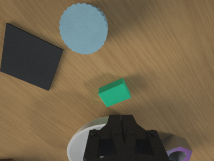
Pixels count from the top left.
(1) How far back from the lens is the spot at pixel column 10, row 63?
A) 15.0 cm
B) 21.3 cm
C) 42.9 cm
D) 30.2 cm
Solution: A
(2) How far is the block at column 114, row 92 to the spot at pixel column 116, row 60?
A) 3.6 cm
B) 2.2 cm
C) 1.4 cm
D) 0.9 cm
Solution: A
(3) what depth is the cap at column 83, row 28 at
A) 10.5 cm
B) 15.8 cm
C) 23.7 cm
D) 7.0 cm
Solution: A
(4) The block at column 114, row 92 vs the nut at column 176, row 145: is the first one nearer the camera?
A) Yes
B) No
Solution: A
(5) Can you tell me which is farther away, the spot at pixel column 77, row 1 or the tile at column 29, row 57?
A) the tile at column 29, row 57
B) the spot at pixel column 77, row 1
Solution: A
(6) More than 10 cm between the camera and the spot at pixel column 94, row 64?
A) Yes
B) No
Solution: A
